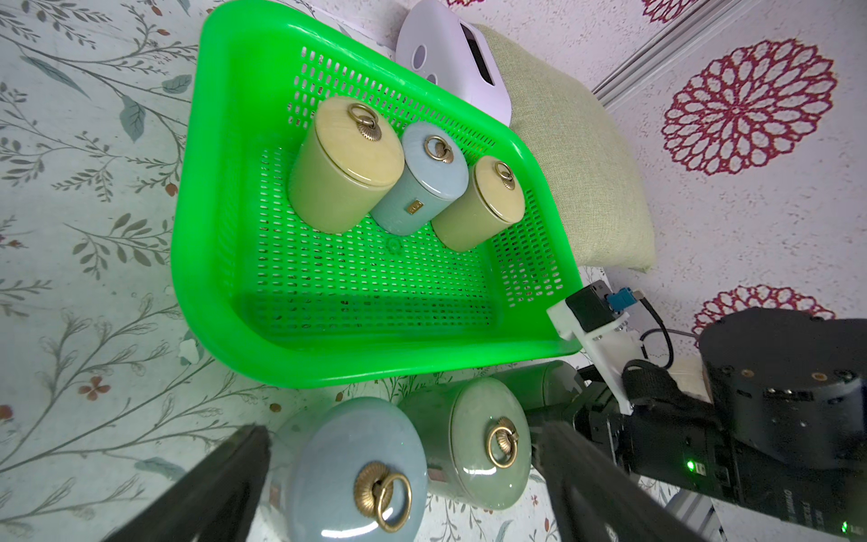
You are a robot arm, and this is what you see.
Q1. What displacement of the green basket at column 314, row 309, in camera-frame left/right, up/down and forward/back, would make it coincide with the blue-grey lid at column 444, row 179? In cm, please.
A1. 11.2 right, then 10.9 up, then 1.9 forward

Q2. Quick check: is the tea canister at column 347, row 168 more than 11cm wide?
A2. no

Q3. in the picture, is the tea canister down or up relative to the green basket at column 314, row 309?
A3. up

